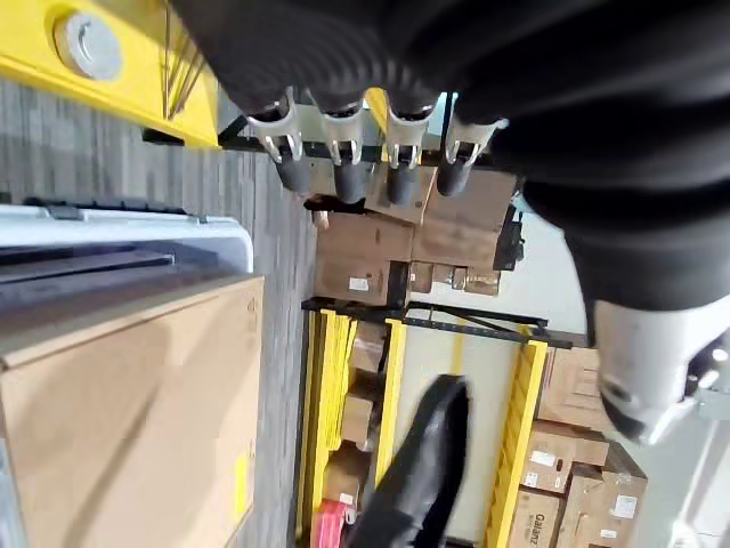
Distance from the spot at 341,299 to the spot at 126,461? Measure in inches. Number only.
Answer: 64.1
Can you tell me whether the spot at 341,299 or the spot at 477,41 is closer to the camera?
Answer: spot at 477,41
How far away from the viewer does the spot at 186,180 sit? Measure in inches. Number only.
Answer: 41.4
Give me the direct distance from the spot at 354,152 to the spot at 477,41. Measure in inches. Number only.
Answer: 4.0
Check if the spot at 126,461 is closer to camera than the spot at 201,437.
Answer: yes
